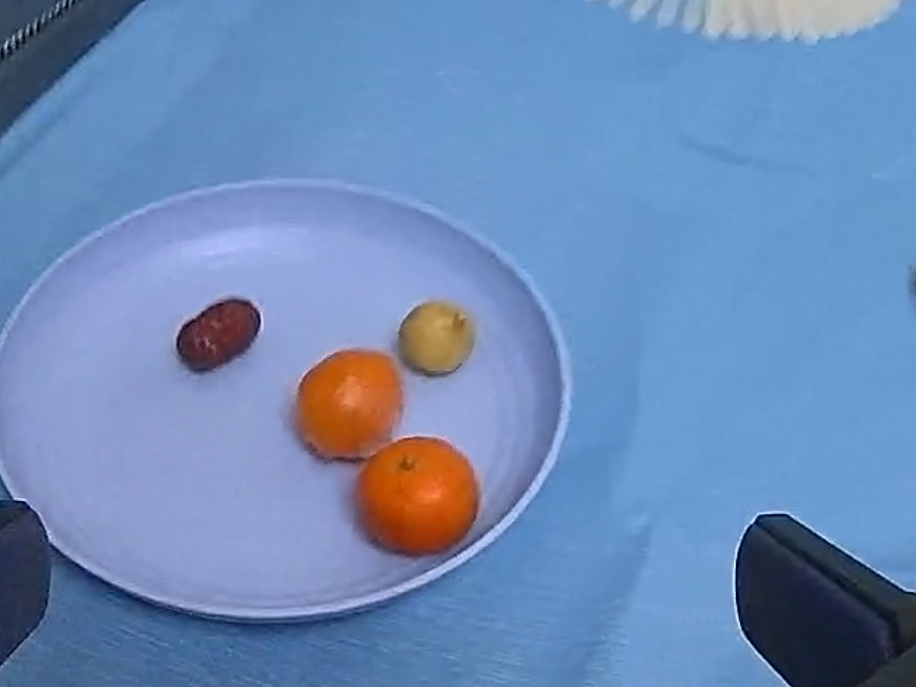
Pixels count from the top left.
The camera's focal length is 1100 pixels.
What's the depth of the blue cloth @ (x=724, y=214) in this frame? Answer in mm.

approximately 476 mm

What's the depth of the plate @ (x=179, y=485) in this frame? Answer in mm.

approximately 360 mm

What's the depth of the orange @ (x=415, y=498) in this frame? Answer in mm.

approximately 329 mm

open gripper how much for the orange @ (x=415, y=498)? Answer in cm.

approximately 3.8 cm

